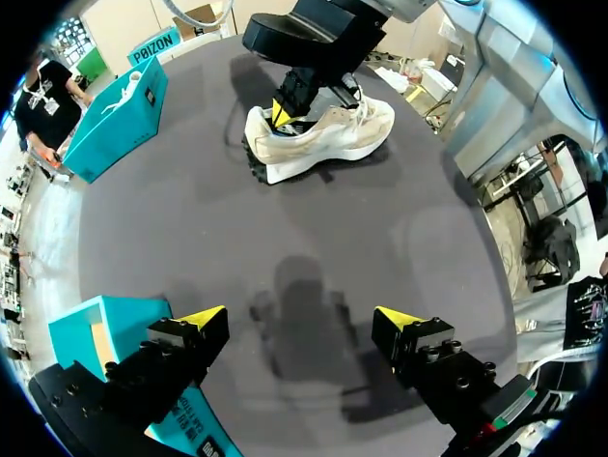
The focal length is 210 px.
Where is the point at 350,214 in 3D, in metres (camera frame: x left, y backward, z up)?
(-0.073, -0.314, 0.021)

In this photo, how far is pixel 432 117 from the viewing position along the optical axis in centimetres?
92.9

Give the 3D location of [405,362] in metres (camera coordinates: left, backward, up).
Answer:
(-0.046, -0.068, -0.060)

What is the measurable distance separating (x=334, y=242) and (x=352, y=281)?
6.3 centimetres

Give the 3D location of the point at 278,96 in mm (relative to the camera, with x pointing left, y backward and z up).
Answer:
(30, -209, 161)

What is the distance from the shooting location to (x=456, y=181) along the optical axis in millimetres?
343

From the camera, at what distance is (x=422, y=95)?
5.317 ft

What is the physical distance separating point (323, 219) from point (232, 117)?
12.21 inches

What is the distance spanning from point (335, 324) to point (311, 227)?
0.146 metres

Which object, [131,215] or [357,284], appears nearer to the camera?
[357,284]

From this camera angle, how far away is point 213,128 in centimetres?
37.7

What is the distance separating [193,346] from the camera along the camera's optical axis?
0.205 feet

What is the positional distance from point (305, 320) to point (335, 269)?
0.278 feet

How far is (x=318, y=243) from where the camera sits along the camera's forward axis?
0.299m

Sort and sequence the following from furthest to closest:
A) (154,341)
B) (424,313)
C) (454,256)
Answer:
(454,256), (424,313), (154,341)

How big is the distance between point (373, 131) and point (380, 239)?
181mm

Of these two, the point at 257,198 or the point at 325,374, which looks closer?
the point at 325,374

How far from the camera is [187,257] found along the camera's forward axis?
11.39 inches

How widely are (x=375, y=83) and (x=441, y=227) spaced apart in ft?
1.398

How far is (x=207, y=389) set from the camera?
0.221m

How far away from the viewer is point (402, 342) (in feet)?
0.248

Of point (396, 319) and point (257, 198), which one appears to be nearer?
point (396, 319)

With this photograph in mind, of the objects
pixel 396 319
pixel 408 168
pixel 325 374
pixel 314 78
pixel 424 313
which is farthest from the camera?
pixel 408 168
